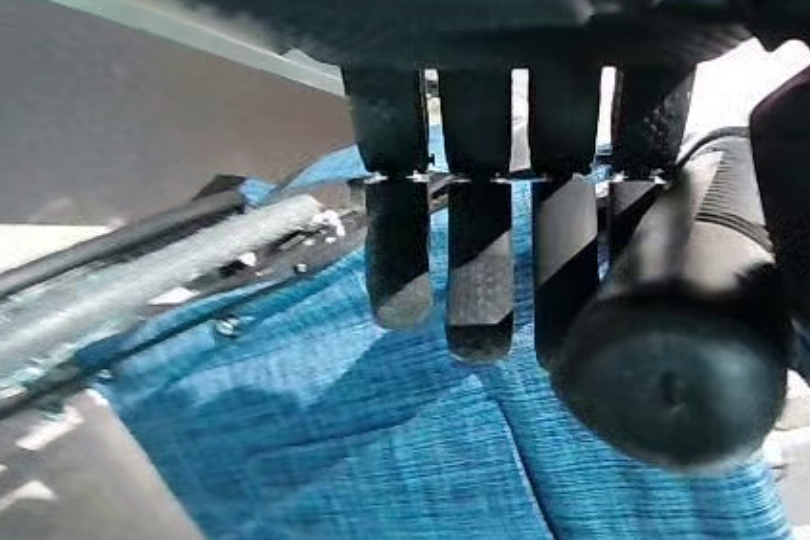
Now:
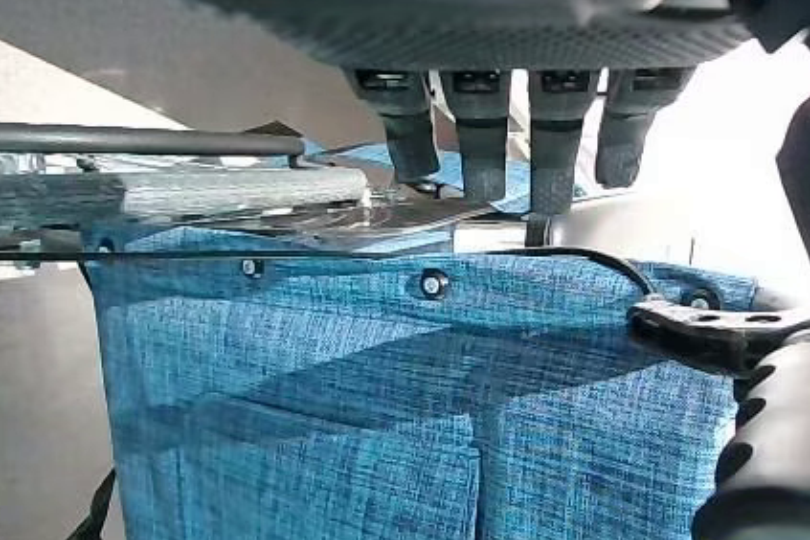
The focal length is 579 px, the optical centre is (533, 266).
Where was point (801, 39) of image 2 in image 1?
on the gripper
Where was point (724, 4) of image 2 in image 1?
on the gripper
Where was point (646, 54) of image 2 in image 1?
on the gripper
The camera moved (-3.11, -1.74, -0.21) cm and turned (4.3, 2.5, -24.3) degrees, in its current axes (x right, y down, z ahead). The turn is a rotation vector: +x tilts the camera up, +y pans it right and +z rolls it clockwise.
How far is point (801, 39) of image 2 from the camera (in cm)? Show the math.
In image 1: it moves with the camera, so can't triangulate
Depth ≈ 7.1 cm
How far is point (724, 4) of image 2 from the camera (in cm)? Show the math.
In image 1: it moves with the camera, so can't triangulate
Depth ≈ 6.8 cm
